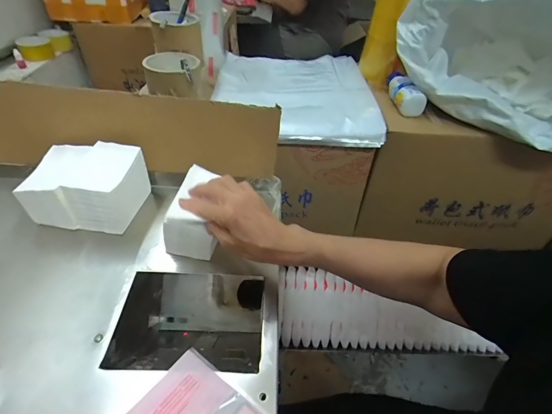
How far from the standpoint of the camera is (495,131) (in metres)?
0.579

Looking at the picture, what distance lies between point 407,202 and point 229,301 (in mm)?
472

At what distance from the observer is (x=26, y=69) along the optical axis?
93.5 cm

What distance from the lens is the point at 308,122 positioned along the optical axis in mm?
612

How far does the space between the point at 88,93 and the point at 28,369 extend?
0.351 meters

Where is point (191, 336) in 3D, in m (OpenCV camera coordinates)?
(-0.143, 0.218, 0.533)

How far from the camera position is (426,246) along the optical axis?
15.45 inches

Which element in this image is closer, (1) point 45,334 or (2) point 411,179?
(1) point 45,334

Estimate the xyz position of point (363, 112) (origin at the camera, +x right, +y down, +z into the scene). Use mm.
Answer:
(165, -178, 598)

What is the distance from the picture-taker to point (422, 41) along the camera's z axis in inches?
22.49

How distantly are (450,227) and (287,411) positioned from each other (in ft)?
1.890

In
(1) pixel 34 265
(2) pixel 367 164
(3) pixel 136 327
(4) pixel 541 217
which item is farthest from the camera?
(4) pixel 541 217

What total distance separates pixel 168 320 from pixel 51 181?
0.282 m

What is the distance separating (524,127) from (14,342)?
2.710ft

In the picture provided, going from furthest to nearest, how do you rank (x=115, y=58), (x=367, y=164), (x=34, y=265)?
1. (x=115, y=58)
2. (x=367, y=164)
3. (x=34, y=265)

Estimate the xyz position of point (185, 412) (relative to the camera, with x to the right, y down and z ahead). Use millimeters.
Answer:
(-90, 204, 315)

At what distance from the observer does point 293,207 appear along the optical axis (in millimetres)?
734

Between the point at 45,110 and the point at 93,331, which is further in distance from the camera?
the point at 45,110

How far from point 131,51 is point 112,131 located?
802 mm

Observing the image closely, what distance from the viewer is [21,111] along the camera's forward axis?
1.517 feet

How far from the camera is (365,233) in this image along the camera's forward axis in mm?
798

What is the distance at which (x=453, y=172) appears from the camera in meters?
0.668
